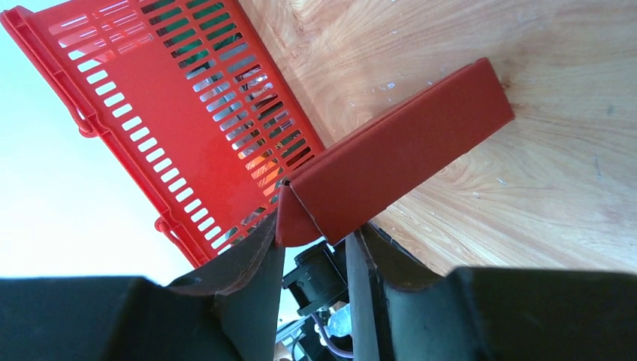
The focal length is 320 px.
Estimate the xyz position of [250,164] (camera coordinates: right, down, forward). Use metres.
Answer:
(-0.089, -0.020, 0.447)

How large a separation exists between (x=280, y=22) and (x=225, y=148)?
7.36 inches

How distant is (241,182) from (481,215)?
33.0 centimetres

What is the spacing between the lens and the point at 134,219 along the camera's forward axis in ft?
2.373

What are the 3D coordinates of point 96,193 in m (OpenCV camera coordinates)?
(-0.473, 0.032, 0.691)

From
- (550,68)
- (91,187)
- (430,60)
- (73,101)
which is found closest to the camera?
(550,68)

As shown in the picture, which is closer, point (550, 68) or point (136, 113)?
point (550, 68)

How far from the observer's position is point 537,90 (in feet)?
0.324

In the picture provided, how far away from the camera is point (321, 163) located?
0.105 meters

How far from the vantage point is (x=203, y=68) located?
427 millimetres

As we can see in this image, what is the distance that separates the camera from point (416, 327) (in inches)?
1.97

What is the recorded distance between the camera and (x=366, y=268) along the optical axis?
8.1 cm

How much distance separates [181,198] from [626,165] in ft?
1.417

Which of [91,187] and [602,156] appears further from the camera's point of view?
[91,187]

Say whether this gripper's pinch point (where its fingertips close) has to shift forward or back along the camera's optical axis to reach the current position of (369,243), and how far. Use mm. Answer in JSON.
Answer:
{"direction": "back", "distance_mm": 49}

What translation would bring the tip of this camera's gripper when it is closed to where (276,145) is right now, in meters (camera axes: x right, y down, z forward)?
(-0.049, -0.065, 0.310)

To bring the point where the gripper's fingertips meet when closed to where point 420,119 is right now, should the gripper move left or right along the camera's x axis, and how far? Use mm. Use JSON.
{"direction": "right", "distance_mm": 41}

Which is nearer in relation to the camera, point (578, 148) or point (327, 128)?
point (578, 148)

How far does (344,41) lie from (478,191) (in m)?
0.121

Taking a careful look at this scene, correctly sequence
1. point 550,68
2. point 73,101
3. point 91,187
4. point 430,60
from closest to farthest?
point 550,68 → point 430,60 → point 73,101 → point 91,187

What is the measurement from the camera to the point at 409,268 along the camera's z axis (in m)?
0.080

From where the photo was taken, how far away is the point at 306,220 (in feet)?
0.358

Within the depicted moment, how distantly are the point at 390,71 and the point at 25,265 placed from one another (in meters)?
0.880

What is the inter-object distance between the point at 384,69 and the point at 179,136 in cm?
31.7

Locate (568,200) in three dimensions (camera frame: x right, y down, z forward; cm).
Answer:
(9.0, 0.8, 11.3)

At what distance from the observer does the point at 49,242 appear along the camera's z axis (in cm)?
69.1

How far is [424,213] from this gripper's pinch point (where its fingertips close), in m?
0.142
